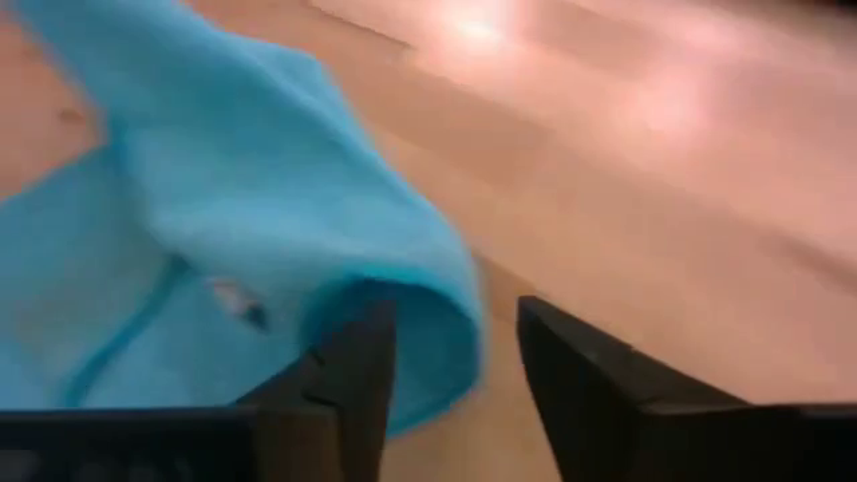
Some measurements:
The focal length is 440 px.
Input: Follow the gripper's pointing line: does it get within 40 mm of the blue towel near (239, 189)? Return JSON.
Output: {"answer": false}
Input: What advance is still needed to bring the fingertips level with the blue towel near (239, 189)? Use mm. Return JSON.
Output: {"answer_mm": 77}
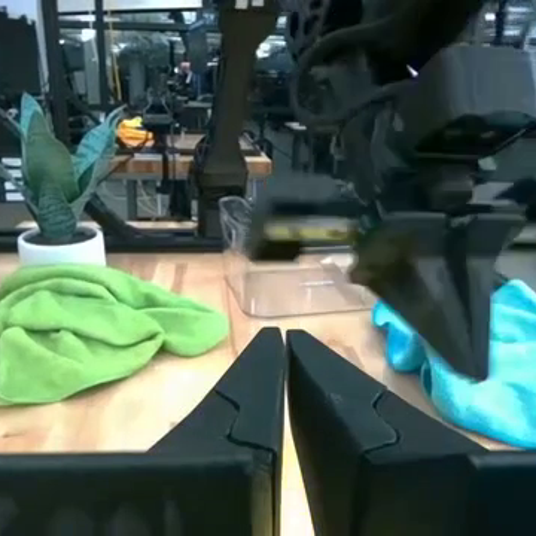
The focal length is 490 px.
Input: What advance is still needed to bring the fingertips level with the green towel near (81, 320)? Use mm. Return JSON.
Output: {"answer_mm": 297}
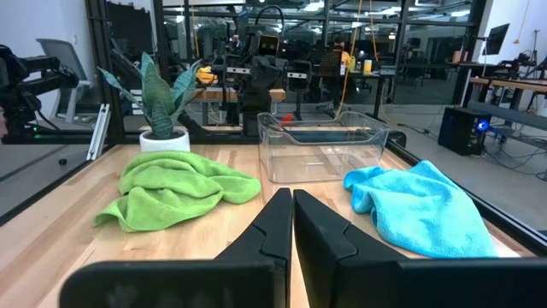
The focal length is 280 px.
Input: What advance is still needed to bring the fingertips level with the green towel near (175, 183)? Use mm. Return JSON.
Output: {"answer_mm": 297}
